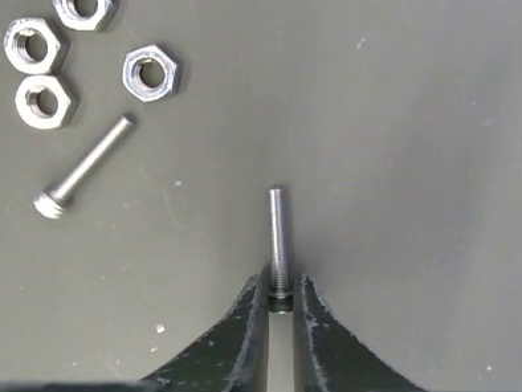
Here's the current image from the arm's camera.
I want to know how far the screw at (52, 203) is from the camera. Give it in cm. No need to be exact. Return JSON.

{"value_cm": 14}

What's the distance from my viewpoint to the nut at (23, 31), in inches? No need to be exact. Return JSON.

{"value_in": 5}

